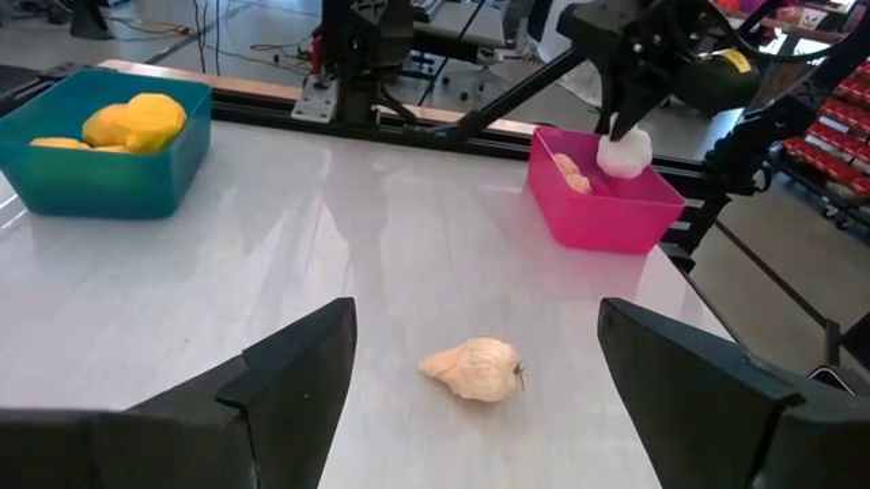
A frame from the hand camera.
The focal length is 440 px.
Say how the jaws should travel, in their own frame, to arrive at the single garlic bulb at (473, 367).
right 12 millimeters / down 110 millimeters / forward 140 millimeters
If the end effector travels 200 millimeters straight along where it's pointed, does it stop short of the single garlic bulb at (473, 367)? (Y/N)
N
